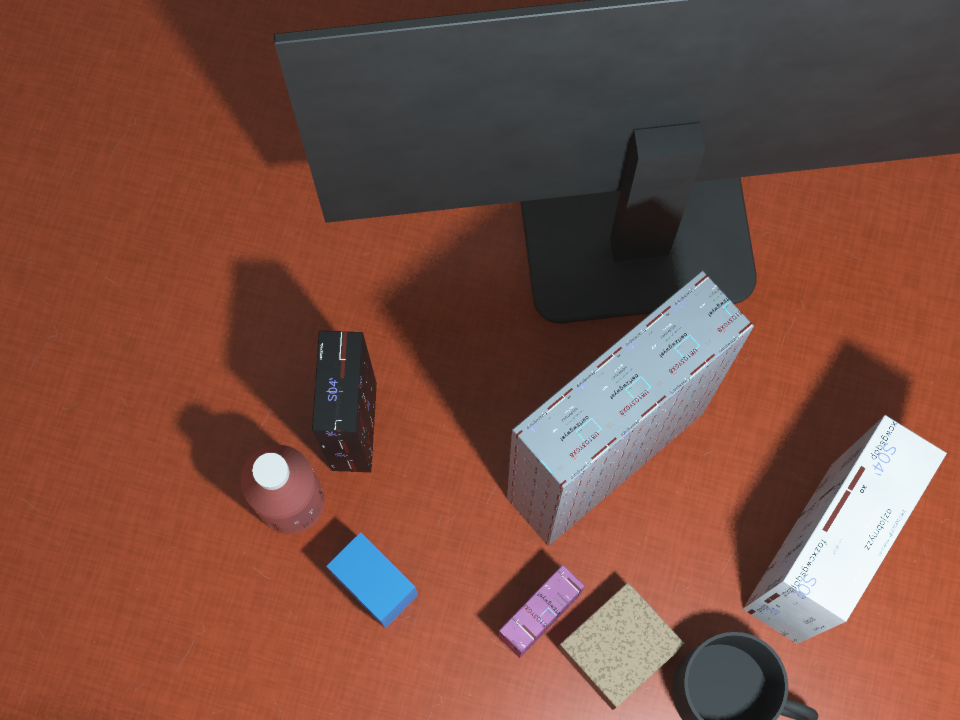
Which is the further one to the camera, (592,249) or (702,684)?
(592,249)

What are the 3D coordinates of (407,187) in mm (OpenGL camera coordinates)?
(-63, 149, -1408)

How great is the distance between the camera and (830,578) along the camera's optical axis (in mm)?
1307

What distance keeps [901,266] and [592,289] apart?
1.005ft

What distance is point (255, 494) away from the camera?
55.86 inches

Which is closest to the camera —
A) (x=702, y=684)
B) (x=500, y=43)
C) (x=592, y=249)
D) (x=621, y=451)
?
(x=500, y=43)

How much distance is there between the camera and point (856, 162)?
147.6 centimetres

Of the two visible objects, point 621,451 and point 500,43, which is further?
point 621,451

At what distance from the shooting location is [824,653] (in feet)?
4.94

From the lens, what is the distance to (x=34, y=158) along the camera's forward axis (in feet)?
5.35

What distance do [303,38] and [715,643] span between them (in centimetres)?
69.4

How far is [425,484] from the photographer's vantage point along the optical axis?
1.55 metres

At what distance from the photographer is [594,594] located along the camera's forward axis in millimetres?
1519

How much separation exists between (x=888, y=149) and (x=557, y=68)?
395 millimetres

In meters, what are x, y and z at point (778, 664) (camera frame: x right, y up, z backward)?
(0.259, -0.264, -1.412)

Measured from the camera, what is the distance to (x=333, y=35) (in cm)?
111.6

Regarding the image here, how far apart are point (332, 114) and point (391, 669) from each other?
0.54 meters

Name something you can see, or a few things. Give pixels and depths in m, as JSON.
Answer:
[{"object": "box", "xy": [845, 532], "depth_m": 1.317}]
